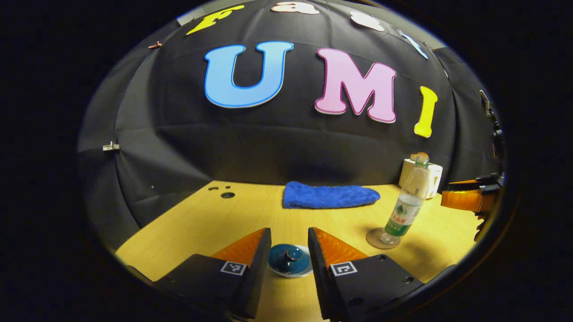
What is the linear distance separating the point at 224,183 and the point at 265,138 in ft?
1.088

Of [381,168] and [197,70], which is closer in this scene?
[197,70]

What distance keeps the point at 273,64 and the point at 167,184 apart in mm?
749

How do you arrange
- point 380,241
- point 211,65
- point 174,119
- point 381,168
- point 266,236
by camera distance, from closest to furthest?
point 266,236
point 380,241
point 211,65
point 174,119
point 381,168

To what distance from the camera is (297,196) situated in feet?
1.565

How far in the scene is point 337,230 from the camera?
1.020 feet

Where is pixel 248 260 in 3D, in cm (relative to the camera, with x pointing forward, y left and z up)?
(7.9, 2.7, -8.1)

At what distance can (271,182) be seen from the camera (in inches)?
23.50

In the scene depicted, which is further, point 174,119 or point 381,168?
point 381,168

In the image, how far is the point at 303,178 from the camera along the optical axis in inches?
22.76

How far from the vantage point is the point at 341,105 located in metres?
0.433

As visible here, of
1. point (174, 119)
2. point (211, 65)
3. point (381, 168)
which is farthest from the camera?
point (381, 168)

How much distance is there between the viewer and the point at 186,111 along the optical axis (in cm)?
43.4

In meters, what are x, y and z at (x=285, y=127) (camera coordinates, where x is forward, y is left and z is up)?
(0.479, 0.001, 0.140)

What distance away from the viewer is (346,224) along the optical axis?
0.334 meters

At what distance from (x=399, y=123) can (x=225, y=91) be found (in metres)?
0.696

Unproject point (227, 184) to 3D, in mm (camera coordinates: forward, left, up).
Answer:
(615, 270, -113)

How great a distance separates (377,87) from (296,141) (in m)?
0.404

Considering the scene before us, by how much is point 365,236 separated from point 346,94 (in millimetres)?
500

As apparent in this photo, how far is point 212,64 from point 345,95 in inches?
20.22

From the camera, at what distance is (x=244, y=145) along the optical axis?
513mm

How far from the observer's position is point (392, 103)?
403mm
